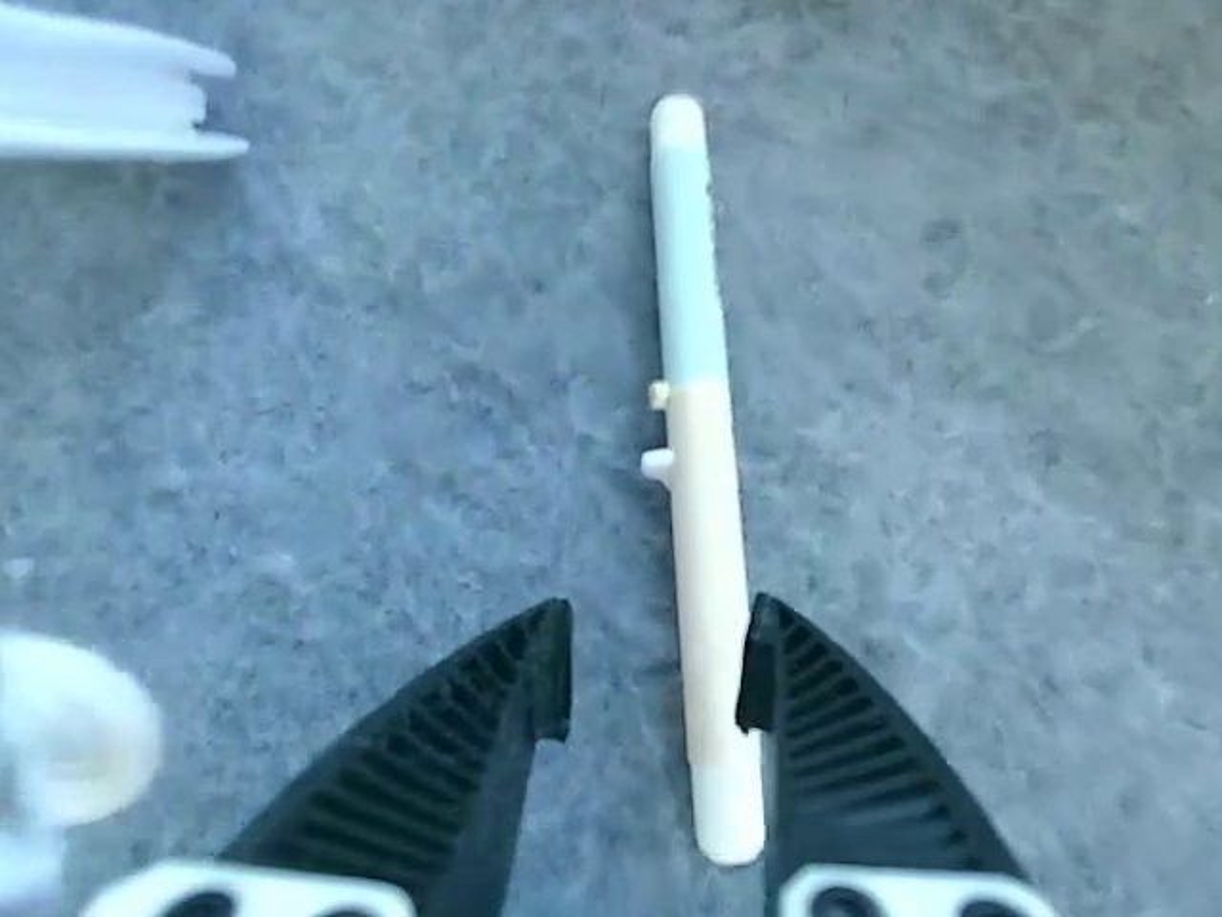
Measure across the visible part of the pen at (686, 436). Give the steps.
Physical size ≈ 14.5 cm
Endpoints: (657, 101), (725, 864)
Size in pixels = √((725 - 657)² + (864 - 101)²) = 766 px
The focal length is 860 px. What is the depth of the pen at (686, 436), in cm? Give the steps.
Distance = focal length · physical size / size in pixels = 860 · 14.5 / 766 = 16.3 cm
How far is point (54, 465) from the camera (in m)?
0.166
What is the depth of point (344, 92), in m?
0.186
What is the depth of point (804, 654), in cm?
11.5
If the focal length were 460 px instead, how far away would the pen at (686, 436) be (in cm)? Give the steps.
Distance = focal length · physical size / size in pixels = 460 · 14.5 / 766 = 8.7 cm
